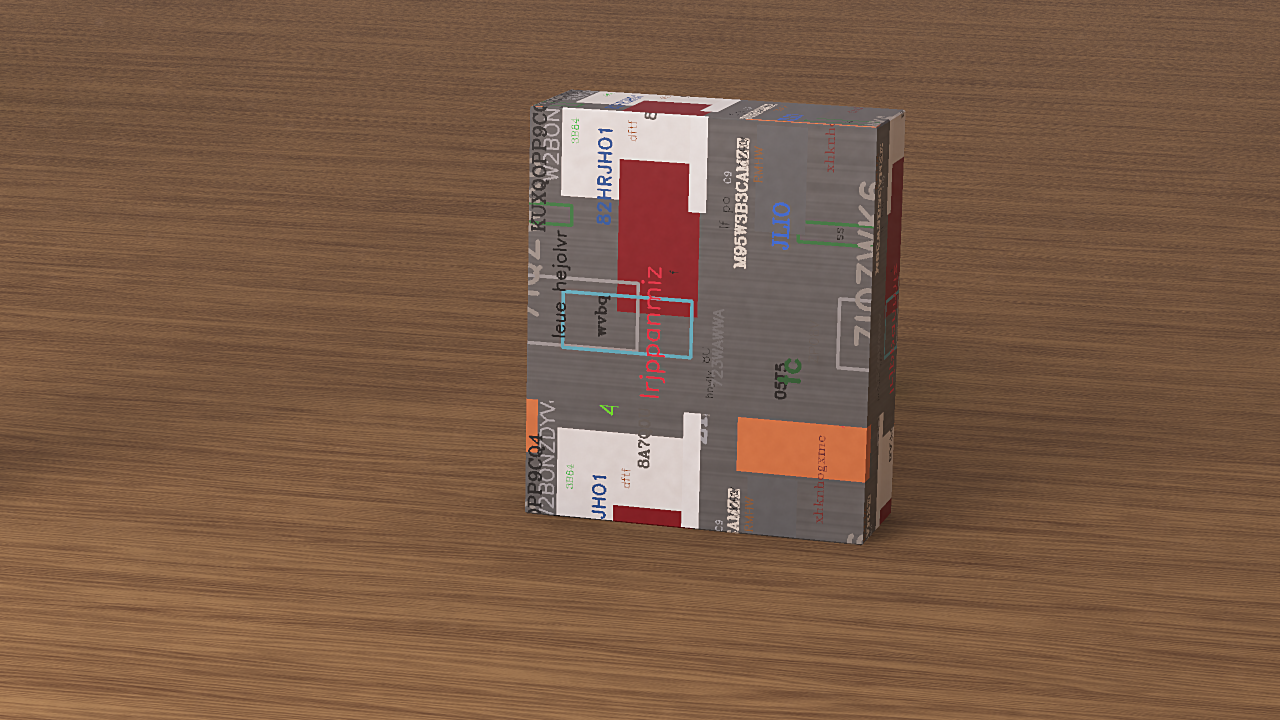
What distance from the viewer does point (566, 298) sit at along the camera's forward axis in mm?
1598

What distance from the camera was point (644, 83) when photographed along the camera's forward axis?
3102 mm

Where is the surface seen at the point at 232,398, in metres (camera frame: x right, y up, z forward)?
(-0.219, -0.021, 1.847)

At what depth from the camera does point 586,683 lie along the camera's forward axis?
137.1 cm

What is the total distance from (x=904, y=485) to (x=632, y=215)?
216 mm

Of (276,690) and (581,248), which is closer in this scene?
(276,690)

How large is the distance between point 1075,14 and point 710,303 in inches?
86.60

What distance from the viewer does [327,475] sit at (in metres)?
1.69

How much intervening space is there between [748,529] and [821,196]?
161mm

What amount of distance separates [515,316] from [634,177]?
0.51 m

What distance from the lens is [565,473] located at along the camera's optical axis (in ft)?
5.30

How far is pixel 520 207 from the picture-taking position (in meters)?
2.45

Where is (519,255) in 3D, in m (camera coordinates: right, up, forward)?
(-0.080, 0.069, 2.270)

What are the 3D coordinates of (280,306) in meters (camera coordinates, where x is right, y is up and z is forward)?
(-0.219, 0.033, 2.091)

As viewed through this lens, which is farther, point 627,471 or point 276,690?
point 627,471

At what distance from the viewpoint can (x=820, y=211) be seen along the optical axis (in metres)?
1.55

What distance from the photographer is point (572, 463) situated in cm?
161.3

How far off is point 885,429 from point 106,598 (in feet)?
1.23

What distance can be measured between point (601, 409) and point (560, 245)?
79 millimetres

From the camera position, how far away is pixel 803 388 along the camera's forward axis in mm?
1573
